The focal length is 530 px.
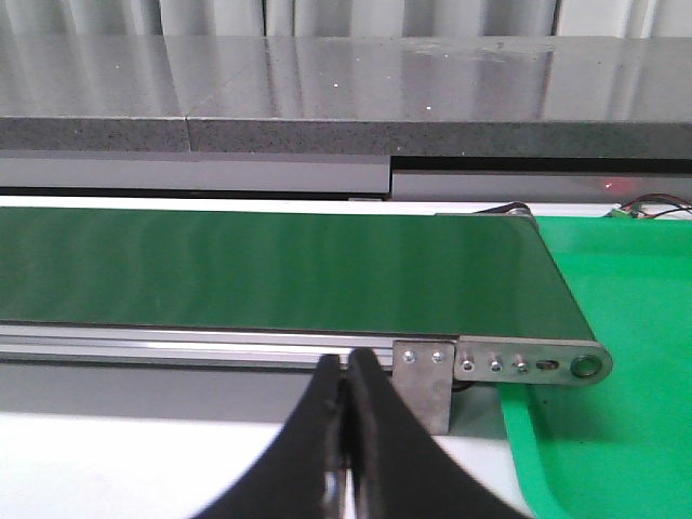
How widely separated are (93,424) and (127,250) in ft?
0.387

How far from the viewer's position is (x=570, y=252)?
1.644 feet

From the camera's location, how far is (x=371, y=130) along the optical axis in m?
0.572

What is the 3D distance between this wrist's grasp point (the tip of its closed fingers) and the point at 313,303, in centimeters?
20.8

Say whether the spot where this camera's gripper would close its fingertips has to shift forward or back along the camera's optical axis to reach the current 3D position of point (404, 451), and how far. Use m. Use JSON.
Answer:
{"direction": "back", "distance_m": 0.041}

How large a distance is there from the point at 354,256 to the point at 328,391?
27.9cm

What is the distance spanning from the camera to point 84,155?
61.6 centimetres

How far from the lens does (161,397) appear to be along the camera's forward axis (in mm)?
355

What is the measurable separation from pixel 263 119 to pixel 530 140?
0.285 metres

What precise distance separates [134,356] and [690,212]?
557 millimetres

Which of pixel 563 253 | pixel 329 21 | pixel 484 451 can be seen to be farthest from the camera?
pixel 329 21

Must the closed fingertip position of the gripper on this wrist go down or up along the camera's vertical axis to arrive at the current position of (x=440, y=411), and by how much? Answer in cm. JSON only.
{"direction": "down", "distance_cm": 6.5}

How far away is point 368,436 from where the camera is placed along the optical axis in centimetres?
8.1

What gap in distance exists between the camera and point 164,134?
23.09 inches

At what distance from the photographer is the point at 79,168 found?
626mm

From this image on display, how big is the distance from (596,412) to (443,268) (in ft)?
0.418

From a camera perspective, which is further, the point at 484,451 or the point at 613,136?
the point at 613,136

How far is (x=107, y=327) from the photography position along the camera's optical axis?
0.307m

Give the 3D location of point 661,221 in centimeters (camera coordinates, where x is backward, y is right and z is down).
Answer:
(-49.4, 29.3, -2.4)

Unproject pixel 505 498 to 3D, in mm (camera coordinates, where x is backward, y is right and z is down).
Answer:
(-286, 87, 134)

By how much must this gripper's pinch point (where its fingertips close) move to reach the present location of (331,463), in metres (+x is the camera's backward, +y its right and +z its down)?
(0.043, -0.005, -0.002)

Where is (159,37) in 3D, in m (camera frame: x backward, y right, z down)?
(-1.037, -0.354, -0.405)

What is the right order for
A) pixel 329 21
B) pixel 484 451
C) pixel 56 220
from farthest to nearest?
pixel 329 21 > pixel 56 220 > pixel 484 451

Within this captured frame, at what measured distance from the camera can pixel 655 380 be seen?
1.171ft

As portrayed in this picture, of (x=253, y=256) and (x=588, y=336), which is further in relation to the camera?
(x=253, y=256)

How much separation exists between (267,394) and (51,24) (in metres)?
1.095

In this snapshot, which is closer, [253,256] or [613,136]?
[253,256]
